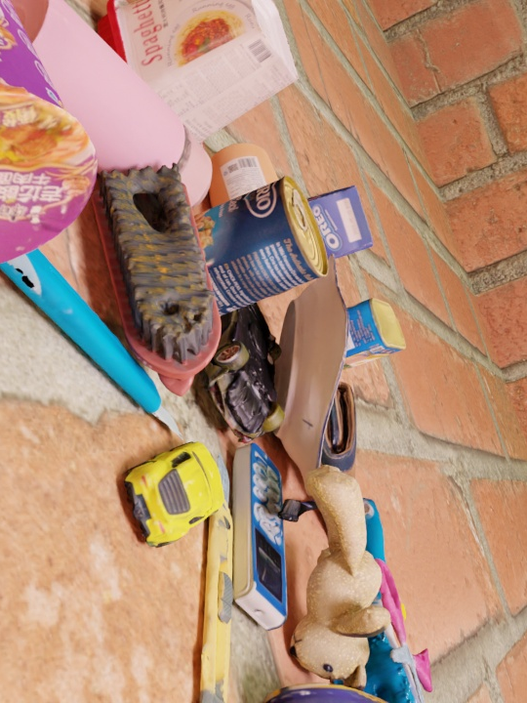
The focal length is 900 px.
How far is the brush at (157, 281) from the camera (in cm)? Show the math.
Edge pixels: (129, 169), (185, 393)
Physical span across the line of sight ≈ 14.4 cm
Span in the image = √((185 - 129)² + (393 - 169)²) = 231 px
Distance from the camera = focal length × physical span / span in the image = 900 × 14.4 / 231 = 56.1 cm
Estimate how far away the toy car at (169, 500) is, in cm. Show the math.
Edge pixels: (131, 512), (220, 471)
Physical span across the line of sight ≈ 5.8 cm
Span in the image = √((220 - 131)² + (512 - 471)²) = 98 px
Distance from the camera = focal length × physical span / span in the image = 900 × 5.8 / 98 = 53.3 cm
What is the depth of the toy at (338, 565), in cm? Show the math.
Edge pixels: (348, 474), (330, 681)
Physical span across the line of sight ≈ 14.3 cm
Span in the image = √((348 - 330)² + (681 - 474)²) = 208 px
Distance from the camera = focal length × physical span / span in the image = 900 × 14.3 / 208 = 61.9 cm
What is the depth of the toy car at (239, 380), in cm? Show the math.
Edge pixels: (223, 315), (274, 431)
Physical span across the line of sight ≈ 9.6 cm
Span in the image = √((274 - 223)² + (431 - 315)²) = 127 px
Distance from the camera = focal length × physical span / span in the image = 900 × 9.6 / 127 = 68.0 cm
